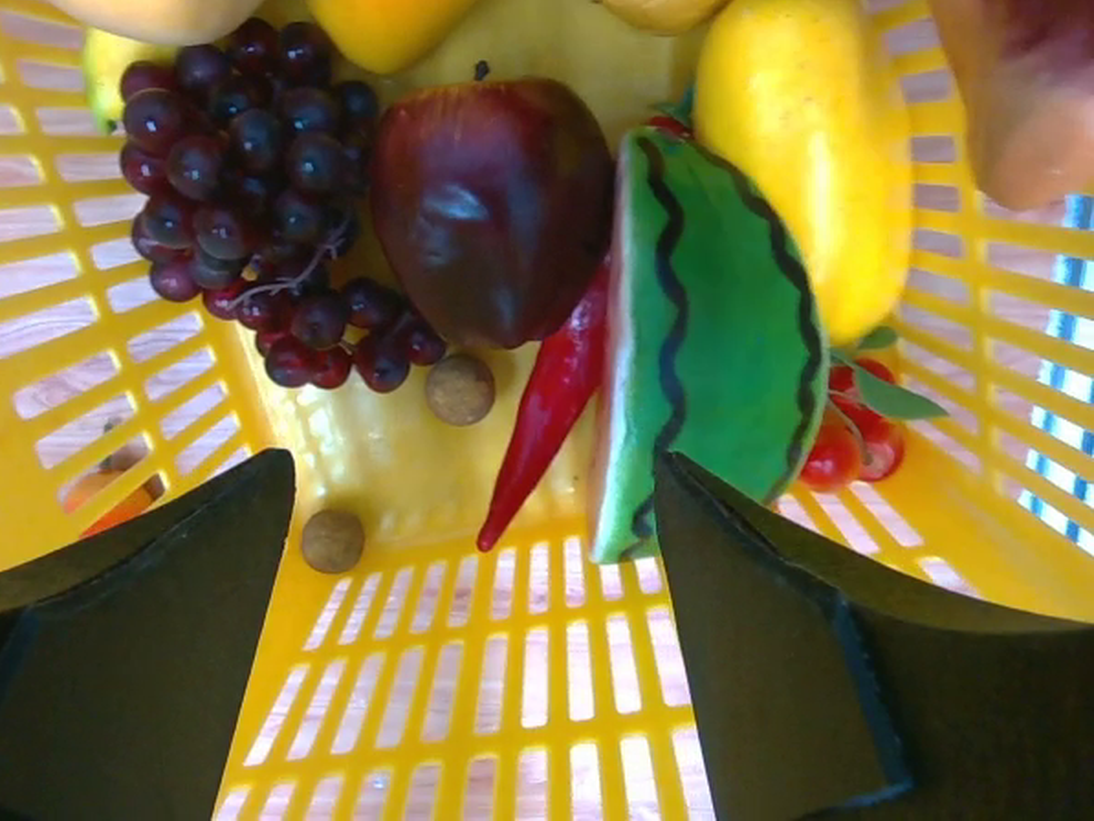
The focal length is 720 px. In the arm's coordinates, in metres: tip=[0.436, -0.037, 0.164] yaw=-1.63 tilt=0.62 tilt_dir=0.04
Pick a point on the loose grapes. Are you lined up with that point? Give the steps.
Loose grapes: pixel (261, 162)
Where the gripper would land if lowered straight down: (509, 342)
Error right in the picture: about -0.070 m
Error up in the picture: about 0.065 m
Picture right, in the arm's axes = (cos(yaw), sin(yaw)) = (cos(-1.63), sin(-1.63)) = (-0.059, -0.998)
Picture up, in the arm's axes = (-sin(yaw), cos(yaw)) = (0.998, -0.059)
Move = error right * picture right + error up * picture up = -0.070 * (-0.059, -0.998) + 0.065 * (0.998, -0.059) = (0.069, 0.066) m
Target = tip + move = (0.436, -0.037) + (0.069, 0.066) = (0.505, 0.029) m
Length of the move = sqrt(0.069^2 + 0.066^2) = 0.095 m
Lined up (within 0.02 m)? 0.095 >= 0.02, so no
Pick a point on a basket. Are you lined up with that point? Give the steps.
Basket: pixel (526, 673)
Where the gripper would land if lowered straight down: (509, 342)
Error right in the picture: about 0.011 m
Error up in the picture: about -0.094 m
Picture right, in the arm's axes = (cos(yaw), sin(yaw)) = (cos(-1.63), sin(-1.63)) = (-0.059, -0.998)
Picture up, in the arm's axes = (-sin(yaw), cos(yaw)) = (0.998, -0.059)
Move = error right * picture right + error up * picture up = 0.011 * (-0.059, -0.998) + (-0.094) * (0.998, -0.059) = (-0.094, -0.005) m
Target = tip + move = (0.436, -0.037) + (-0.094, -0.005) = (0.342, -0.042) m
Length of the move = sqrt((-0.094)^2 + (-0.005)^2) = 0.094 m
Lined up (within 0.02 m)? 0.094 >= 0.02, so no
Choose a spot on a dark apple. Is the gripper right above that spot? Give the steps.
Dark apple: pixel (493, 207)
Where the gripper would land if lowered straight down: (509, 342)
Error right in the picture: about -0.001 m
Error up in the picture: about 0.052 m
Picture right, in the arm's axes = (cos(yaw), sin(yaw)) = (cos(-1.63), sin(-1.63)) = (-0.059, -0.998)
Picture up, in the arm's axes = (-sin(yaw), cos(yaw)) = (0.998, -0.059)
Move = error right * picture right + error up * picture up = -0.001 * (-0.059, -0.998) + 0.052 * (0.998, -0.059) = (0.052, -0.002) m
Target = tip + move = (0.436, -0.037) + (0.052, -0.002) = (0.488, -0.039) m
Length of the move = sqrt(0.052^2 + (-0.002)^2) = 0.052 m
Lined up (within 0.02 m)? 0.052 >= 0.02, so no
